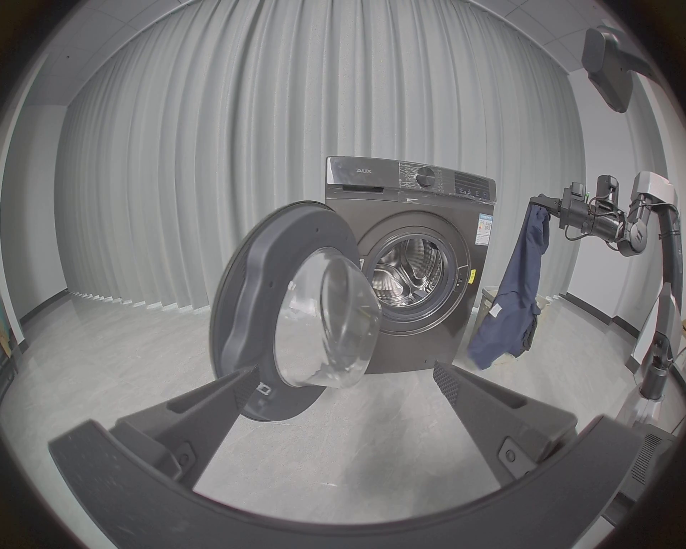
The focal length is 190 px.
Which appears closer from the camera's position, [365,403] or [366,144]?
[365,403]

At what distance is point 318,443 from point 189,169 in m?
1.528

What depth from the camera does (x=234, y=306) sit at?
212 millimetres

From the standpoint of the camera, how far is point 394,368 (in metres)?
0.759

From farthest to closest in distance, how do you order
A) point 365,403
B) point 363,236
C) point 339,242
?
1. point 365,403
2. point 363,236
3. point 339,242

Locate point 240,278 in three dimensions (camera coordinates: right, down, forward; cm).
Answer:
(-12.9, 0.5, 21.6)

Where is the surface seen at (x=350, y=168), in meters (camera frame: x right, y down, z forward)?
(0.022, -0.305, 0.493)

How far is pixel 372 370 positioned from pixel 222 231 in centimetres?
112.8

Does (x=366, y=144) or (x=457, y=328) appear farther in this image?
(x=366, y=144)

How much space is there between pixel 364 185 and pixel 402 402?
31.49 inches

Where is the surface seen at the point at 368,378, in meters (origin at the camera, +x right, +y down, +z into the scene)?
(0.112, 0.462, 0.763)

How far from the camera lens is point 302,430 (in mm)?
524

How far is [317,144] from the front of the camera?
34.96 inches

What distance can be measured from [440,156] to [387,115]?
418 mm

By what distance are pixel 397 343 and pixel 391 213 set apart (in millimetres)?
500

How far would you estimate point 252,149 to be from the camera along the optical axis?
0.848 meters

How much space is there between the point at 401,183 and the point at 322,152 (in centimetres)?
62.3

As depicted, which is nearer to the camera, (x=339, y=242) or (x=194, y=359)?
(x=339, y=242)

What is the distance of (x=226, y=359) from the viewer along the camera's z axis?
0.198 meters

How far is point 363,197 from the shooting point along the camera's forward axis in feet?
1.721

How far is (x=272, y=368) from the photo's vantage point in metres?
0.258

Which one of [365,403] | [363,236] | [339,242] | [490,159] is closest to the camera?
[339,242]

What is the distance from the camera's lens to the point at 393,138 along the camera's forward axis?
883mm
